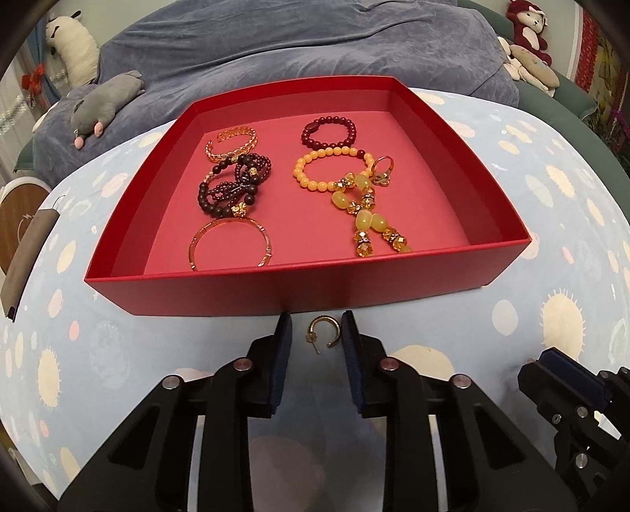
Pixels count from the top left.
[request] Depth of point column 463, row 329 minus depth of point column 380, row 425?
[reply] Roughly 0.023 m farther from the camera.
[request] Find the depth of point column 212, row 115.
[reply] Depth: 0.240 m.
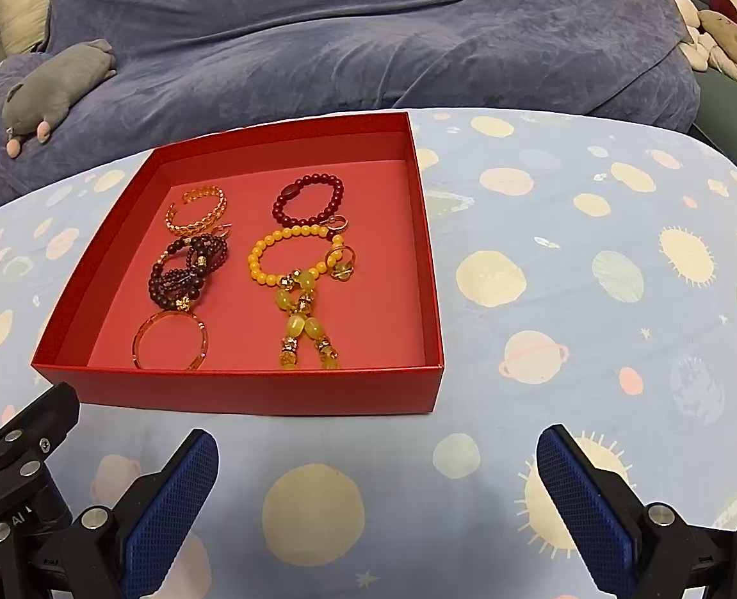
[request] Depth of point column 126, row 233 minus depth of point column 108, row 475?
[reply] Roughly 0.104 m farther from the camera.
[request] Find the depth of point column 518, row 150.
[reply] Depth: 0.356 m.
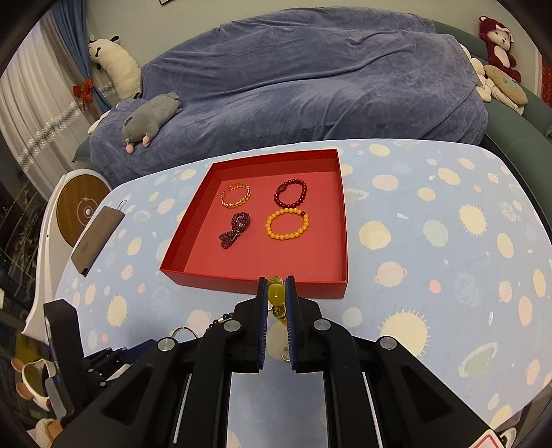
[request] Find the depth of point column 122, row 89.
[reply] Depth: 1.143 m.
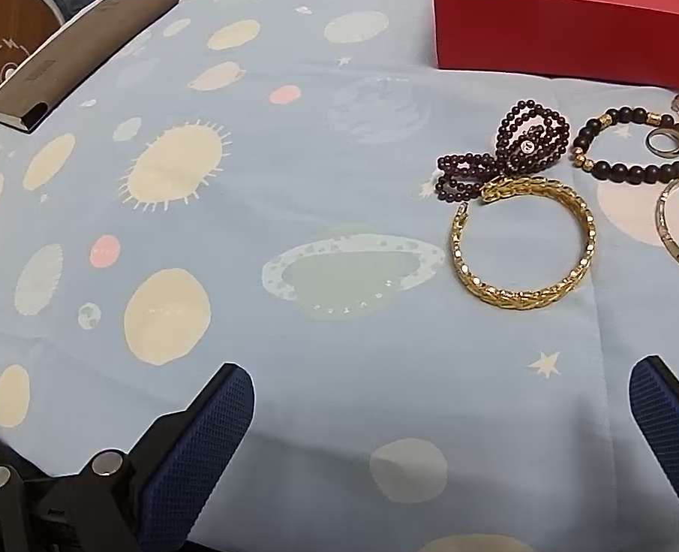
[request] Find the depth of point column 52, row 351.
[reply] Depth: 0.198 m.
